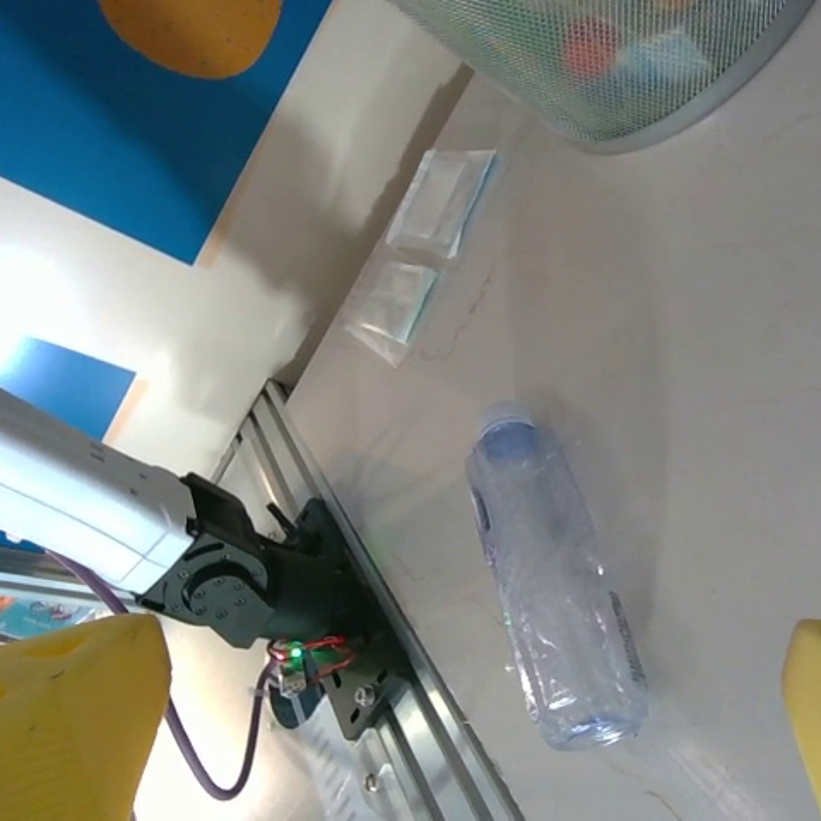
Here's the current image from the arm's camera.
Determine the left-right offset of the bottle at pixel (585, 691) from the fingertips. In mm, please. Right by 48 millimeters.
What distance along the pointing axis separates the jaws from the bottle, in mm? Around 131 millimeters.
wrist view, how much up or down to line the jaws with the bottle, in mm? Down by 161 millimeters.
